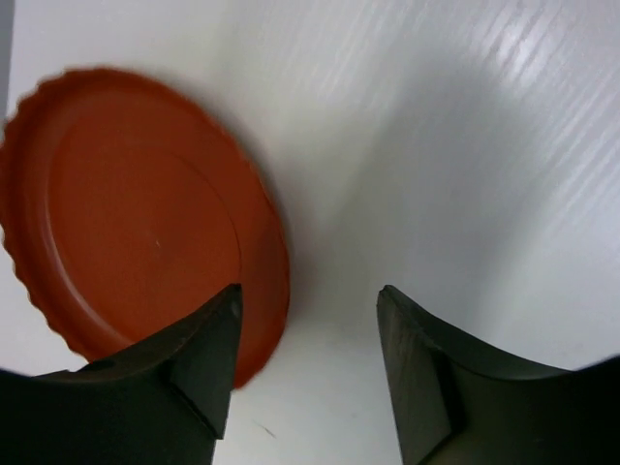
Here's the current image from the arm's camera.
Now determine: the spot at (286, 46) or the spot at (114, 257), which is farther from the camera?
The spot at (114, 257).
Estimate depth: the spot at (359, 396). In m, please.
0.191 m.
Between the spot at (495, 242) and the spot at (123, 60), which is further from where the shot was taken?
The spot at (123, 60).
